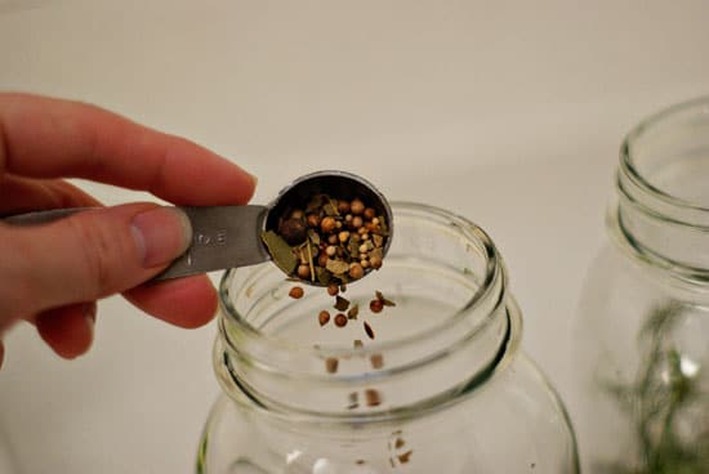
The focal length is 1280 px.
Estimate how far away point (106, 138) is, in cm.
33.7
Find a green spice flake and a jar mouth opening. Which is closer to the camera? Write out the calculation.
Green spice flake: at (280, 251), depth ~ 31.8 cm
Jar mouth opening: at (445, 323), depth ~ 28.7 cm
Depths: 28.7 < 31.8
Answer: jar mouth opening
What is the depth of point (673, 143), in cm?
39.6
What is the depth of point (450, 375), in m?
0.294
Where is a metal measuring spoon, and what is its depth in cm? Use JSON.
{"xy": [248, 222], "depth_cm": 32.0}
